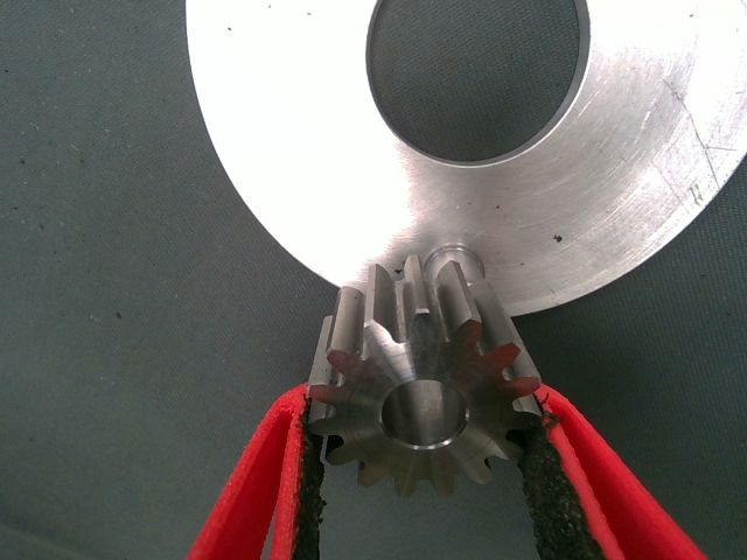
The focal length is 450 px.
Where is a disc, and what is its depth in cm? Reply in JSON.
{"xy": [558, 215], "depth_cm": 11.9}
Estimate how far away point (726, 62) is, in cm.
10.3
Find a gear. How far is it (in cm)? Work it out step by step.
Position in the image: (424, 379)
Edges: (311, 375), (538, 375)
Apparent size = 538 − 311 = 227 px
True size ≈ 4.0 cm
Depth = focal length × true size / apparent size = 450 × 4.0 / 227 = 7.9 cm
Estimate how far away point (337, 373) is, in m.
0.080
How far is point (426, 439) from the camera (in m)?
0.084
